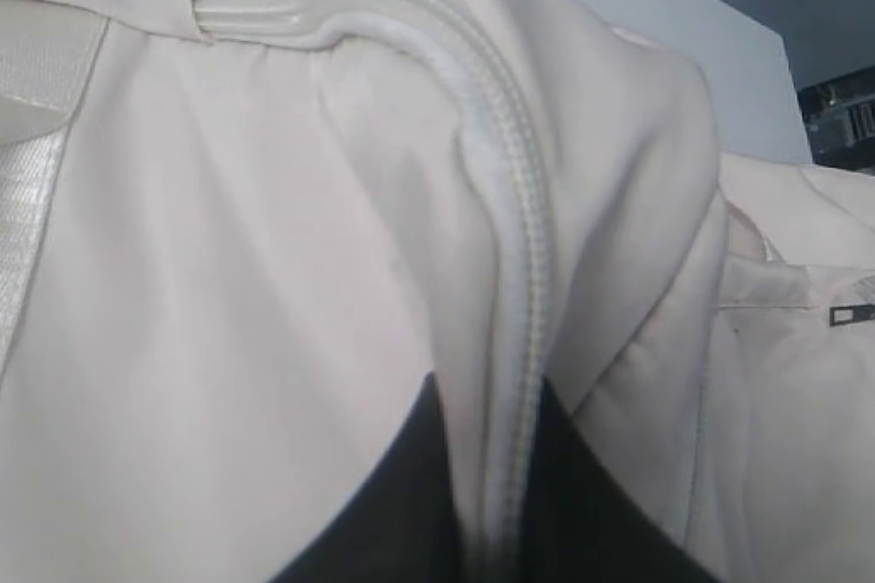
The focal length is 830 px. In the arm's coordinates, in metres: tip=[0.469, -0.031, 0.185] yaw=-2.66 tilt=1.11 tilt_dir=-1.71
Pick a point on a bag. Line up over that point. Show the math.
Bag: pixel (362, 426)
Spot straight below the gripper: (91, 504)
Gap right in the picture ~ 0.050 m
Gap up in the picture ~ 0.020 m
Picture right, in the arm's axes = (cos(yaw), sin(yaw)) = (cos(-2.66), sin(-2.66)) = (-0.886, -0.463)
Picture up, in the arm's axes = (-sin(yaw), cos(yaw)) = (0.463, -0.886)
Move = gap right * picture right + gap up * picture up = 0.050 * (-0.886, -0.463) + 0.020 * (0.463, -0.886) = (-0.035, -0.041) m
Target = tip + move = (0.469, -0.031) + (-0.035, -0.041) = (0.434, -0.072) m
Distance to move = sqrt((-0.035)**2 + (-0.041)**2) = 0.054 m
Lined up to begin with (within 0.02 m)? 0.054 >= 0.02, so no
